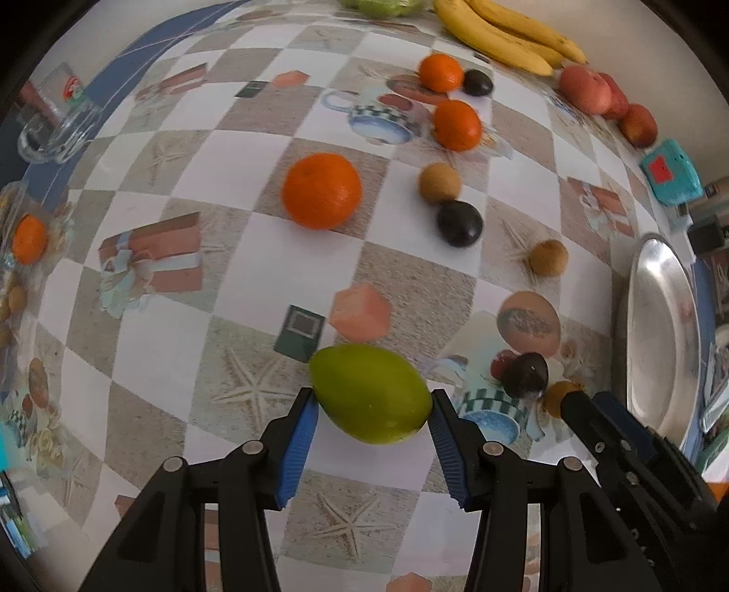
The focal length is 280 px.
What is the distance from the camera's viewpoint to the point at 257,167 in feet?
0.474

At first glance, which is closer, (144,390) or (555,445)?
(144,390)

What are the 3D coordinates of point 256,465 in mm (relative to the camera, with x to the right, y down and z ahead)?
(-33, 42, 68)

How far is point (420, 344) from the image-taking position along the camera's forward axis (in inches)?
5.57

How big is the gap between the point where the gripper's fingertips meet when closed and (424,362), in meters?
0.033

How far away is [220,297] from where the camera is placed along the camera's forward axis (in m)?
0.133

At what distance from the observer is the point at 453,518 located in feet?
0.429

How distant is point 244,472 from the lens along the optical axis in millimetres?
64

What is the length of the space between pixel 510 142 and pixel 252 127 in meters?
0.197

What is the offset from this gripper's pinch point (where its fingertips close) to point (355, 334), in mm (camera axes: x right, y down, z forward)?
(-7, -28, 8)

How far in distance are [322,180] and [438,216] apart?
65mm

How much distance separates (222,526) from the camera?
0.044 metres

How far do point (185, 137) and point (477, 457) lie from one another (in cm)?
25.8

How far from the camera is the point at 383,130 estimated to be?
0.158 meters

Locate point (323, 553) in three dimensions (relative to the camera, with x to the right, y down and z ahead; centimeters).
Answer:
(-2.6, 13.4, 11.8)

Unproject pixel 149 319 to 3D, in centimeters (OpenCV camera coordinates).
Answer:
(-12.8, -0.1, 12.6)

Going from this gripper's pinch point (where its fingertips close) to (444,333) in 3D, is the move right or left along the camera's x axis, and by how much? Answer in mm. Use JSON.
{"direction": "right", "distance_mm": 40}

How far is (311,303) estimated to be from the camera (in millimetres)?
138

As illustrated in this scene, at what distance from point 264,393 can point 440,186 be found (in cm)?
14.2

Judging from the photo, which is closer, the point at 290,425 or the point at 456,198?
the point at 290,425

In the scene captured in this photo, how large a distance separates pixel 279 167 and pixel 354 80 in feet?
0.358

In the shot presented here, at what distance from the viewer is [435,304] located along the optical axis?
146 millimetres

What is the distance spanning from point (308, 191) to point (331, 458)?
0.425 feet

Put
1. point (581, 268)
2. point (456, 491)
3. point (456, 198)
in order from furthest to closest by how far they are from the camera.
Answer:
point (581, 268)
point (456, 198)
point (456, 491)

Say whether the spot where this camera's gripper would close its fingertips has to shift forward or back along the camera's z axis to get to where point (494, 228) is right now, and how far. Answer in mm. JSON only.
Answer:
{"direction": "forward", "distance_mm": 26}

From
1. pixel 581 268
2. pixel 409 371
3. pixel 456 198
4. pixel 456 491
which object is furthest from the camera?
pixel 581 268

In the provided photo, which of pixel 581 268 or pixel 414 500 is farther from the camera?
pixel 581 268
